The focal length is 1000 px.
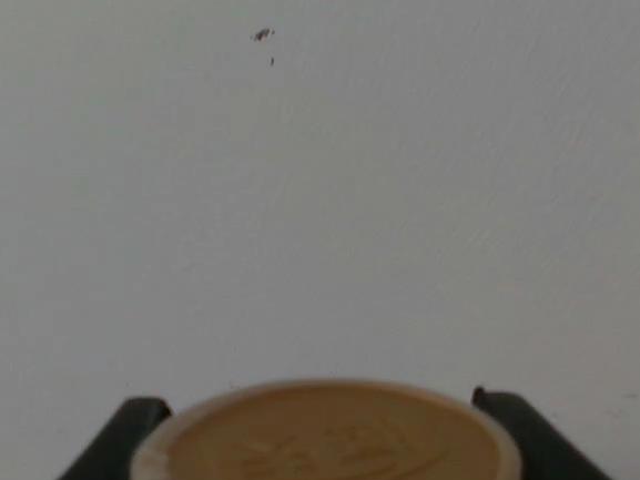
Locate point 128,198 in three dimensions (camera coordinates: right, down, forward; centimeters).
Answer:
(-6.1, -1.3, 31.5)

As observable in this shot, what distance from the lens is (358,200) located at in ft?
0.978

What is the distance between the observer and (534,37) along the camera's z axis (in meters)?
0.267

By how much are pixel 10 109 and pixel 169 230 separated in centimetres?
6.2

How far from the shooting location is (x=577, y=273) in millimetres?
293

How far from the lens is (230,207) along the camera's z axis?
30.8 centimetres

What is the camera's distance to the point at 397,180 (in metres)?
0.293

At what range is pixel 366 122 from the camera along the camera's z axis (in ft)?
0.941

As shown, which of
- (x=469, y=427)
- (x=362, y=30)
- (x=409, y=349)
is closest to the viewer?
(x=469, y=427)

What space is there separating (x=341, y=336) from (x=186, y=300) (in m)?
0.052

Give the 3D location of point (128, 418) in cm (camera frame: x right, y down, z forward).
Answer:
(-2.1, 1.9, 10.9)

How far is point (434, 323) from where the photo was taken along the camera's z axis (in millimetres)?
311

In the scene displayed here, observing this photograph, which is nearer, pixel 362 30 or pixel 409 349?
pixel 362 30

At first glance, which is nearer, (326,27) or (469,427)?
(469,427)

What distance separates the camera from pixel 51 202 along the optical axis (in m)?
0.322

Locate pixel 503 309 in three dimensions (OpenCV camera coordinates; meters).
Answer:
(0.055, 0.021, 0.303)

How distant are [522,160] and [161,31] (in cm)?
11.0

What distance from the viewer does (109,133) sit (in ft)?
1.005

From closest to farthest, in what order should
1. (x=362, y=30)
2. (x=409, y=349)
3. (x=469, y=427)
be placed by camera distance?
1. (x=469, y=427)
2. (x=362, y=30)
3. (x=409, y=349)

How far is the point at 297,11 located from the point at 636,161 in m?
0.101

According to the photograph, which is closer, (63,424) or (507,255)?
(507,255)

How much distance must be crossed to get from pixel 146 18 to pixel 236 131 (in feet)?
0.137

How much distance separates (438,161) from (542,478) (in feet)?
0.654
